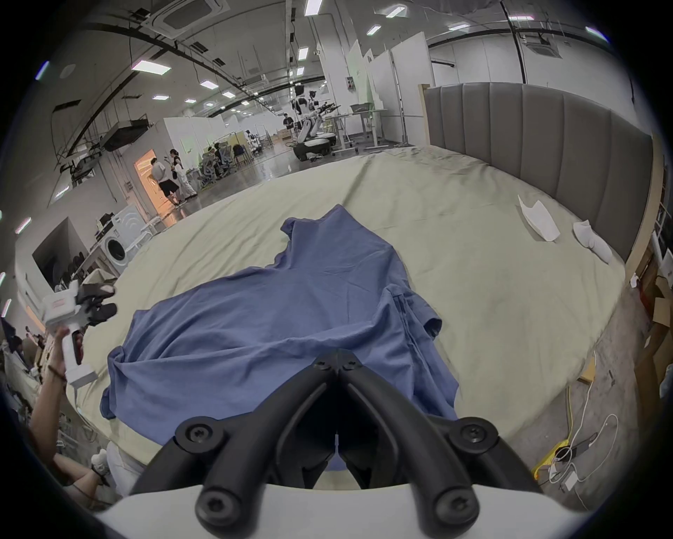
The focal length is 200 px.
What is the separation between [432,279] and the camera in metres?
0.263

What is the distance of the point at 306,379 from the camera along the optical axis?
0.256ft

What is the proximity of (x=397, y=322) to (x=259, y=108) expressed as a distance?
8.270m

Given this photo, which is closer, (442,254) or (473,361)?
(473,361)

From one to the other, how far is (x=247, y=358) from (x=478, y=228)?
43.9cm

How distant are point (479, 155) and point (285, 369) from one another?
3.188 ft

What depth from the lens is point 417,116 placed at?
87.10 inches

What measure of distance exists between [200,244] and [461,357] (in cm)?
71.2

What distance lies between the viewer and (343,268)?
1.016 ft

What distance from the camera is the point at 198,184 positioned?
4706 millimetres

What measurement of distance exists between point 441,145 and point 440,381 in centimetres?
111.8

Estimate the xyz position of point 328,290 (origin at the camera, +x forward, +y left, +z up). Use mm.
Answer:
(279, 11, -29)

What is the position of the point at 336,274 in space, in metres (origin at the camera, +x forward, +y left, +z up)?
(0.304, 0.000, -0.007)

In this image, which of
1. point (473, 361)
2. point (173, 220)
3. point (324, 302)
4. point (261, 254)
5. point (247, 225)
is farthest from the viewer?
point (173, 220)

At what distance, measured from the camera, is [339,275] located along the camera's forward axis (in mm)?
300

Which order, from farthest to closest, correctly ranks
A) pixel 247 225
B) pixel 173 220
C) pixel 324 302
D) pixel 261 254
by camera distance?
pixel 173 220 > pixel 247 225 > pixel 261 254 > pixel 324 302

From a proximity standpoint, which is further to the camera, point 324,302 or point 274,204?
point 274,204

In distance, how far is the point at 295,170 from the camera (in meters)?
3.214

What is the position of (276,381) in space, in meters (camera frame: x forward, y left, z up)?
(0.184, 0.063, -0.118)

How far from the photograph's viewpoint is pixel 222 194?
11.667 ft

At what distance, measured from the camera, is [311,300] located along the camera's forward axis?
0.270 metres

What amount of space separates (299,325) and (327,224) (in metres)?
0.223
